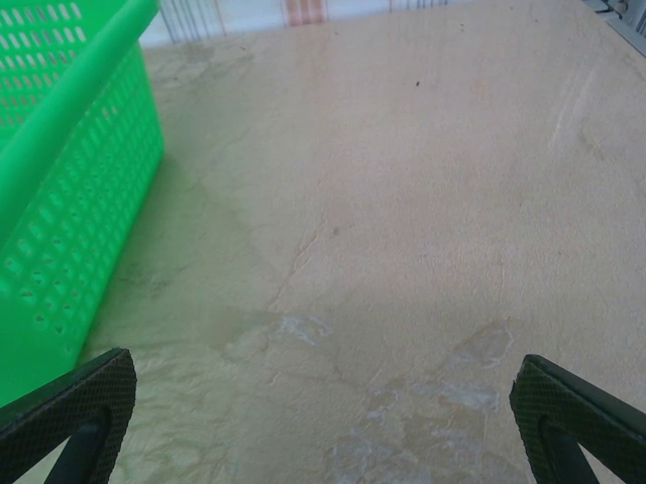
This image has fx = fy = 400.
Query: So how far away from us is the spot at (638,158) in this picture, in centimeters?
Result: The spot at (638,158) has a depth from the camera of 21.3 centimeters.
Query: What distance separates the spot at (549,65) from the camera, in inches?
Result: Measured from the camera, the spot at (549,65) is 11.0 inches away.
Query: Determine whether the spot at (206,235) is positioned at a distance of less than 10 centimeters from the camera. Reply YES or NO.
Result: NO.
